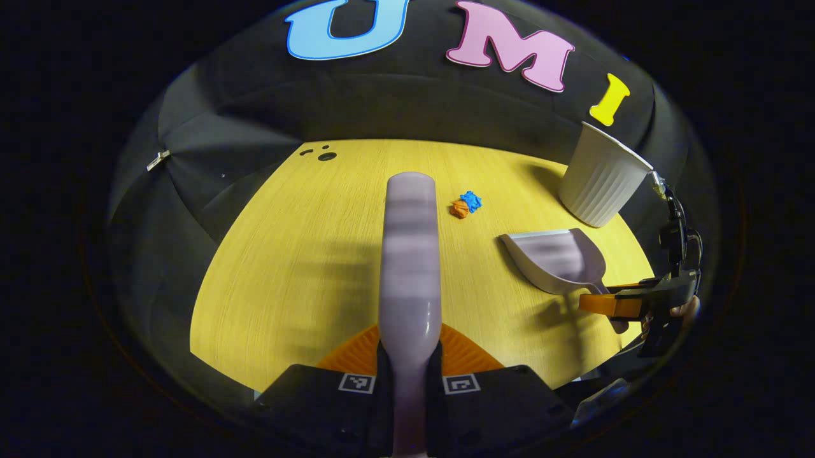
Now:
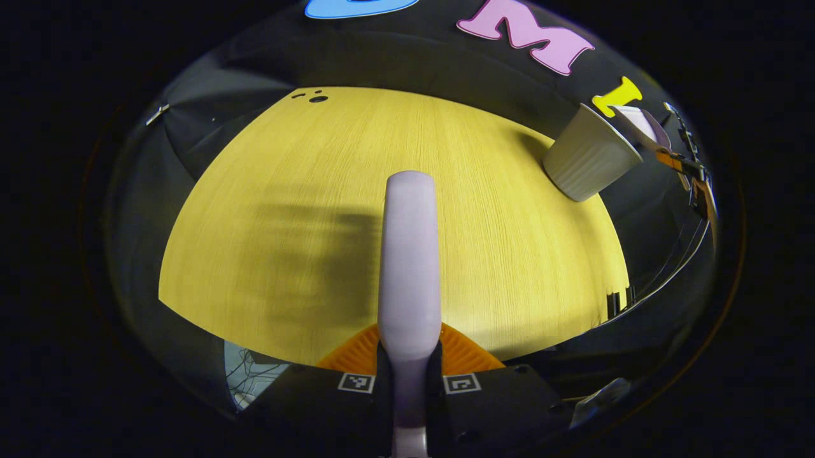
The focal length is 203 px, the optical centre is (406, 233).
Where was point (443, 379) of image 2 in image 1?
on the gripper
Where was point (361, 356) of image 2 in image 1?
on the gripper
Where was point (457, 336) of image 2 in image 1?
on the gripper
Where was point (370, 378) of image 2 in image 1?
on the gripper
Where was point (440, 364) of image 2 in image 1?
on the gripper
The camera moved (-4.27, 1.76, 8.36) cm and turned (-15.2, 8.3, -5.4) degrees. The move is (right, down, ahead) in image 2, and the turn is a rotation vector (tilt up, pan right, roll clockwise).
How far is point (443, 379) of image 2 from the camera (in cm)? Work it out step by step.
In image 1: it moves with the camera, so can't triangulate
Depth ≈ 6.4 cm
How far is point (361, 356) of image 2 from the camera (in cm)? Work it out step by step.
In image 1: it moves with the camera, so can't triangulate
Depth ≈ 8.8 cm
